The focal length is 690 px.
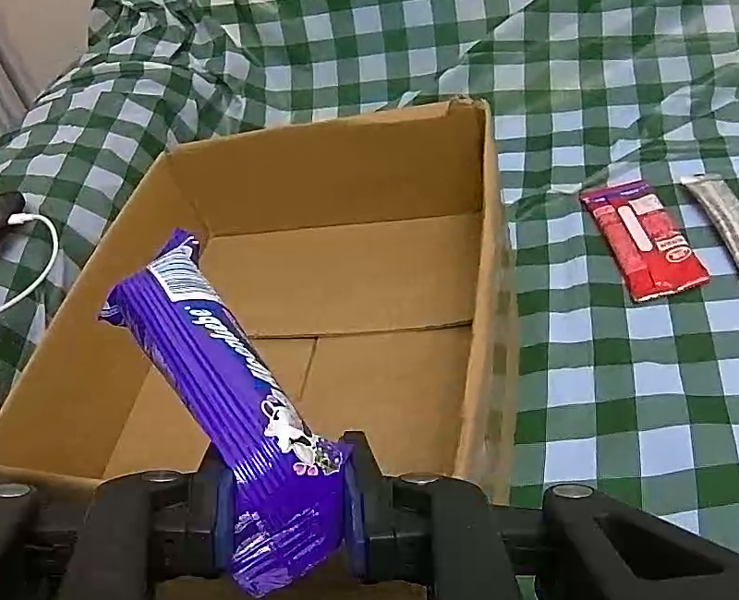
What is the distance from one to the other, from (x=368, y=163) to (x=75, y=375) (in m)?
0.277

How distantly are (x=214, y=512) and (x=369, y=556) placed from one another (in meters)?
0.023

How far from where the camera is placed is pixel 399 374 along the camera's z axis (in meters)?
0.456

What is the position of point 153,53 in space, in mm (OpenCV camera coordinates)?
(-243, -284, 730)

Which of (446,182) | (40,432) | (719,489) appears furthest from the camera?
(446,182)

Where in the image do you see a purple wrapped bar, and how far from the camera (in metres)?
(221, 368), 0.135 metres

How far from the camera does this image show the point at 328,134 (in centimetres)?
53.3

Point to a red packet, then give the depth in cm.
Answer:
(649, 242), 50.6 cm

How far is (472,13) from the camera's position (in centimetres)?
70.9

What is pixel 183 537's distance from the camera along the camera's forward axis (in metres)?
0.089

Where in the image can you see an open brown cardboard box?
(483, 256)

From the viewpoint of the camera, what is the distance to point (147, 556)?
0.074 metres

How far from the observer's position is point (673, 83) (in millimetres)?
625

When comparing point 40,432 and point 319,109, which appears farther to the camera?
point 319,109

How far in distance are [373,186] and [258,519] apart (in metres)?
0.464

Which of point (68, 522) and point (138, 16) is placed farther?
point (138, 16)

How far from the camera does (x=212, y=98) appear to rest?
0.752 m

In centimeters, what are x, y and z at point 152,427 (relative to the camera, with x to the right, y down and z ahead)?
(-15.2, 9.2, 46.8)

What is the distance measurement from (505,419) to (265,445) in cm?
29.0

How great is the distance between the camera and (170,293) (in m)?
0.153
